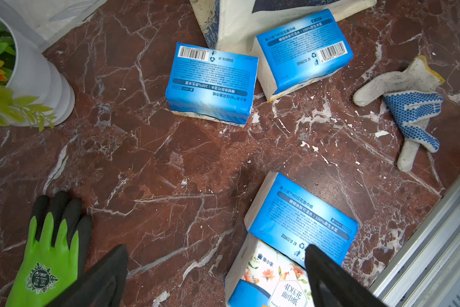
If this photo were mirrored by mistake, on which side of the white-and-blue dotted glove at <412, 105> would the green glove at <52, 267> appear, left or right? Right
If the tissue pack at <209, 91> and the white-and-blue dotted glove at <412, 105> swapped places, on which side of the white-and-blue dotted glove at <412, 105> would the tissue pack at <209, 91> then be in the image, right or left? Right
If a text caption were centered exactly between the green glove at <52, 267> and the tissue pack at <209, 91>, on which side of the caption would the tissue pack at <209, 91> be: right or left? Right
